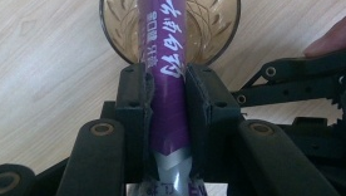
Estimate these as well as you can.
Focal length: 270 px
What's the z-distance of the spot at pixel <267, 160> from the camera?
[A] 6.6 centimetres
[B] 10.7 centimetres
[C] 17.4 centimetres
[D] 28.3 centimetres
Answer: A
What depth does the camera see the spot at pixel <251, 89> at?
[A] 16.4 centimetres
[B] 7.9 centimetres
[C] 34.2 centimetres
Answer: A
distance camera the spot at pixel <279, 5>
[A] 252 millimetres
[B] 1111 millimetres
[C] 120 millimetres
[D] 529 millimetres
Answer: A
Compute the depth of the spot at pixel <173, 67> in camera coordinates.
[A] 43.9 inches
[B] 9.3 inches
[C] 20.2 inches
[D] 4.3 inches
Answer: D
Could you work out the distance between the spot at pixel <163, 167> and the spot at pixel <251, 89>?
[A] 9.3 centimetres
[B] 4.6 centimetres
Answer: A
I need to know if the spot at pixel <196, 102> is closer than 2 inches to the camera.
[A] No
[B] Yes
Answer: A
